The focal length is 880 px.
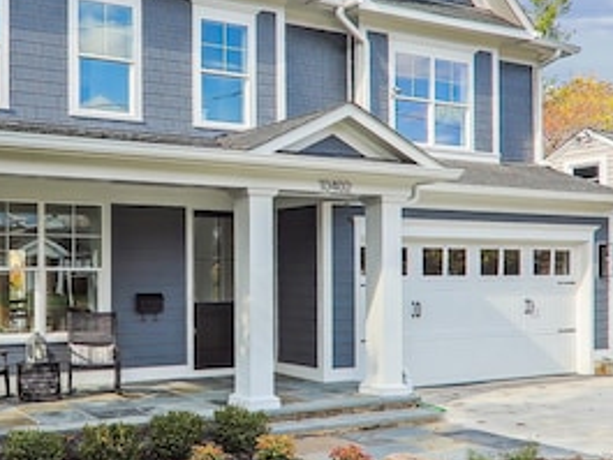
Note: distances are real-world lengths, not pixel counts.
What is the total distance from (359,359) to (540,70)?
7013 mm

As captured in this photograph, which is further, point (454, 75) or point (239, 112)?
point (454, 75)

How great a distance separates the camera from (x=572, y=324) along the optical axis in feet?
53.9

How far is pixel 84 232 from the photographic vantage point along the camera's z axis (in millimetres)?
11188

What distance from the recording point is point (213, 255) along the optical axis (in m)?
12.7

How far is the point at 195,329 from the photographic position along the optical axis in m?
12.4

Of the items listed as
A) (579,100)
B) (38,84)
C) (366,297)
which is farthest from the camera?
(579,100)

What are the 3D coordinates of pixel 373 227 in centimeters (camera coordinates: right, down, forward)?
(82, -5, 1175)

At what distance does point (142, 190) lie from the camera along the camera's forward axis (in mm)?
11421

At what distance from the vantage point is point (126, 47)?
10912 mm

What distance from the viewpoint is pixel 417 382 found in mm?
14152

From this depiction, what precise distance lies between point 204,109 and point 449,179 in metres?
3.29

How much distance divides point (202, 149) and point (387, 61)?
5.44 meters

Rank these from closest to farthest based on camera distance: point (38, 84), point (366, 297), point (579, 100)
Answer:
point (38, 84) → point (366, 297) → point (579, 100)

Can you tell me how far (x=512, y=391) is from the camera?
1416cm

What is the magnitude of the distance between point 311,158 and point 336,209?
2.59 m

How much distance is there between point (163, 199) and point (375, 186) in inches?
109

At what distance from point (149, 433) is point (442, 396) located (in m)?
5.95

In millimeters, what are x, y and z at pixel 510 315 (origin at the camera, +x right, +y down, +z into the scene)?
(3200, 1330, 15478)

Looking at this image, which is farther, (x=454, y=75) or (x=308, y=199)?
(x=454, y=75)

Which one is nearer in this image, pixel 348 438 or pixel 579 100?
pixel 348 438

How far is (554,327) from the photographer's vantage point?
53.0ft

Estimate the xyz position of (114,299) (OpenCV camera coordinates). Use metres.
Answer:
(-2.50, 0.92, 11.47)
